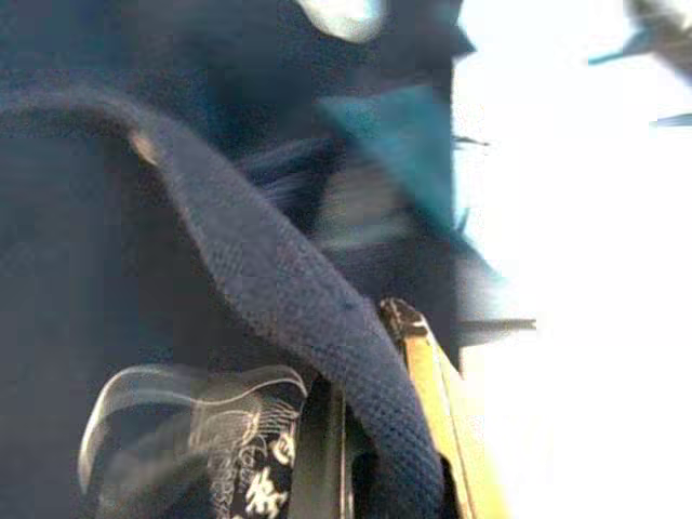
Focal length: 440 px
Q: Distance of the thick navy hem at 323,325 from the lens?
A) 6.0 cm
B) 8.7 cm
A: A
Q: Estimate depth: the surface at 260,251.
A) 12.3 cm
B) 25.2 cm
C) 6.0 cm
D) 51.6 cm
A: C
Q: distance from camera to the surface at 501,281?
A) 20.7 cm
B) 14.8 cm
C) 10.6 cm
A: B
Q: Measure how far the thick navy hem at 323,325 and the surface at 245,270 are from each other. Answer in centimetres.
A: 1.3 cm.
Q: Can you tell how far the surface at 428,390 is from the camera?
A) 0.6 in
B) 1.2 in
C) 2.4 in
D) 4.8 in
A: C
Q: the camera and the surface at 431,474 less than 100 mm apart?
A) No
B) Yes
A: B
